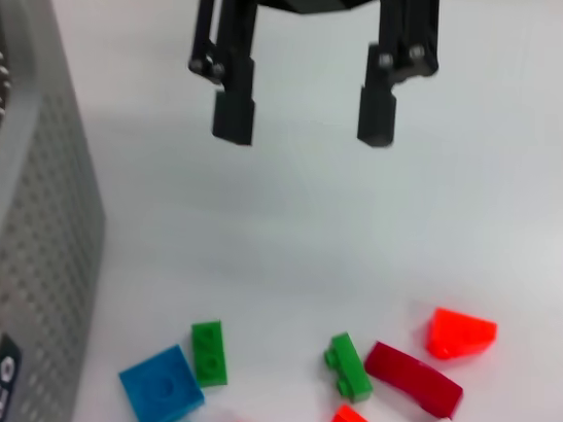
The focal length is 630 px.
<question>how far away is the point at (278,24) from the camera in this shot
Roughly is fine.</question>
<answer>It's roughly 0.47 m from the lens.</answer>
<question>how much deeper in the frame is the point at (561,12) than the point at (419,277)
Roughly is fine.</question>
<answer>0.14 m.</answer>
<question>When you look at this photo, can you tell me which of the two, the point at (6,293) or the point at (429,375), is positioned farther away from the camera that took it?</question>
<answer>the point at (429,375)</answer>
